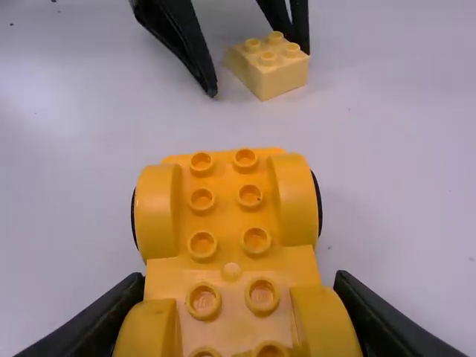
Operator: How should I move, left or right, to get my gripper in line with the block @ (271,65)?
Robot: right
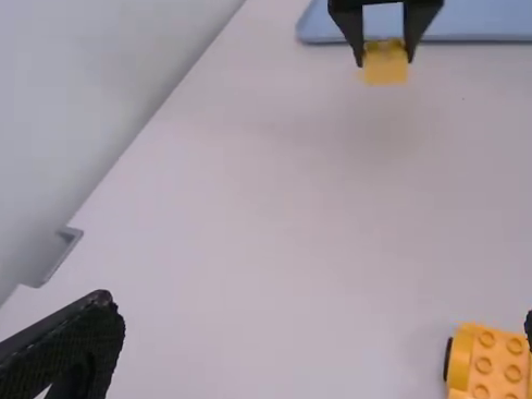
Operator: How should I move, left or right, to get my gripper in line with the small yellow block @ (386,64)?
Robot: right
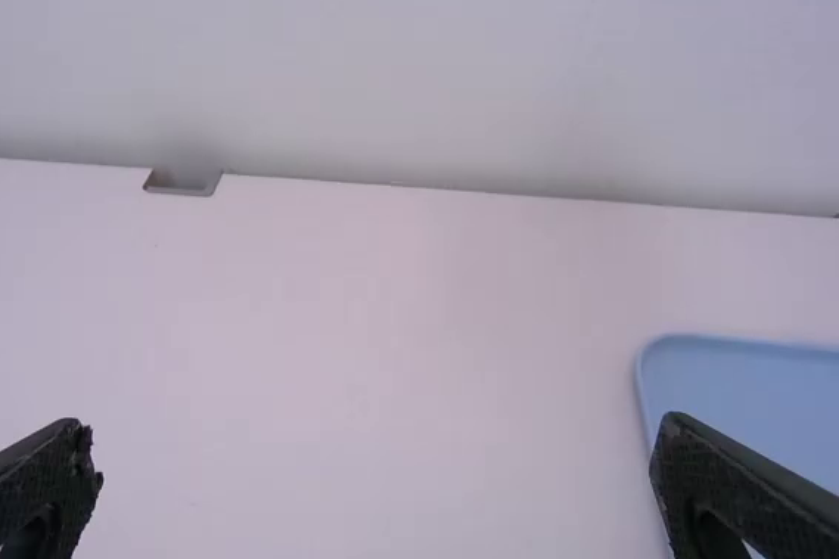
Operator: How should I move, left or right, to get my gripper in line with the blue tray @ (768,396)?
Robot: right
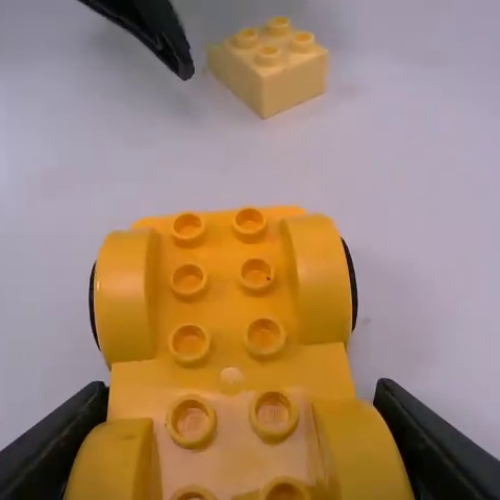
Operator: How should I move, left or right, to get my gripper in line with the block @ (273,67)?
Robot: right
